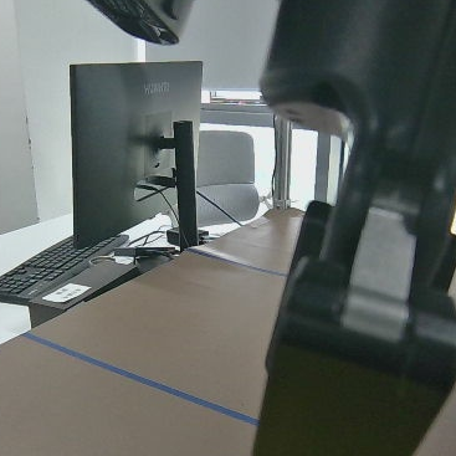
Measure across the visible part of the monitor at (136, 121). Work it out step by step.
Real size ~ 31.3 cm
Endpoints: (135, 64), (139, 221)
Apparent size = sqrt((139 - 135)**2 + (221 - 64)**2) = 157 px
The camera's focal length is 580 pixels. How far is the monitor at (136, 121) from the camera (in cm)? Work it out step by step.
Distance = focal length * real size / apparent size = 580 * 31.3 / 157 = 115.6 cm
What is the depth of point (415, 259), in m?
0.115
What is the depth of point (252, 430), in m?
0.594
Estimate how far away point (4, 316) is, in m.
1.094
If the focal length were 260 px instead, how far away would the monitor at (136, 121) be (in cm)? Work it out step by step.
Distance = focal length * real size / apparent size = 260 * 31.3 / 157 = 51.8 cm
